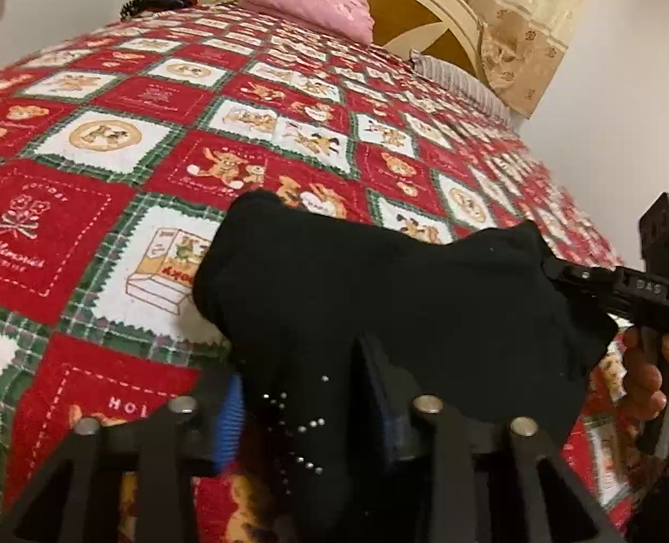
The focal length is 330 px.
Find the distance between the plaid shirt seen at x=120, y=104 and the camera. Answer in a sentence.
The camera can't see the plaid shirt from here.

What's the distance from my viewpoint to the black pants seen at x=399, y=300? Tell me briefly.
Around 14.1 cm.

